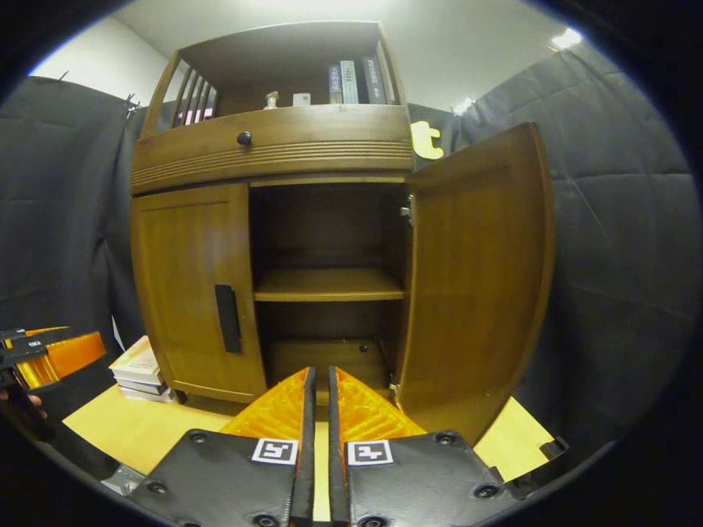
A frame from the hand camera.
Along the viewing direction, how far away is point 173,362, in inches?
The depth is 16.2in.
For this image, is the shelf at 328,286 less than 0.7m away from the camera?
Yes.
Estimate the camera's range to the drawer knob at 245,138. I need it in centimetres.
Somewhere near 36.6cm.
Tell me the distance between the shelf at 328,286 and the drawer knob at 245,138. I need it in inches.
Roughly 14.3in.
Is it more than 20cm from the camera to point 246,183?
Yes.
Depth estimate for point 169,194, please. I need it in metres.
About 0.366m.
